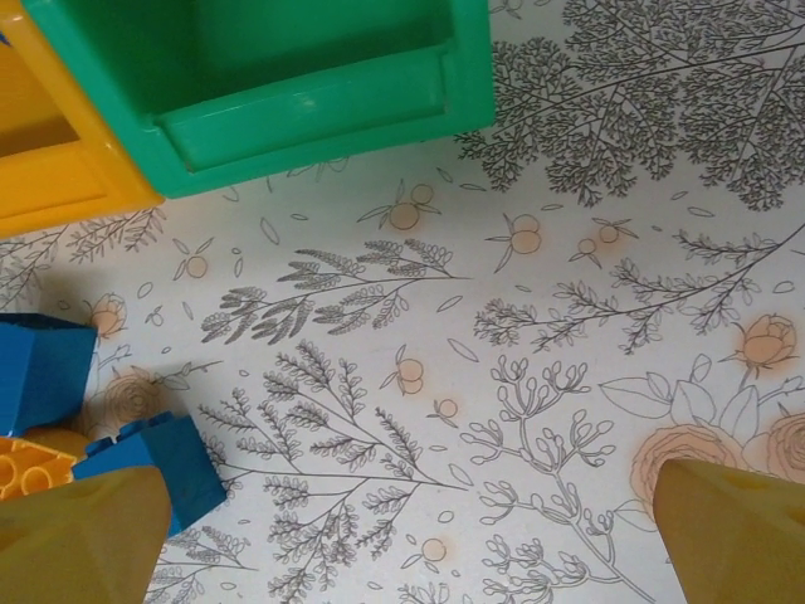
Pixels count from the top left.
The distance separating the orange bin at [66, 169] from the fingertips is 16.1 centimeters.
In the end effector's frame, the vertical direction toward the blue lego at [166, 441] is down.
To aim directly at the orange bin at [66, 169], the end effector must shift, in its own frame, up.
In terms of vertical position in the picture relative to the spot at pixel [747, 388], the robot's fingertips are further down.
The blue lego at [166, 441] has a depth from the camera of 18.4 centimeters.
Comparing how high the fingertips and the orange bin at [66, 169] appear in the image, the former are lower.
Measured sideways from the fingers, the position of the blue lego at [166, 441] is 9.1 centimeters left.
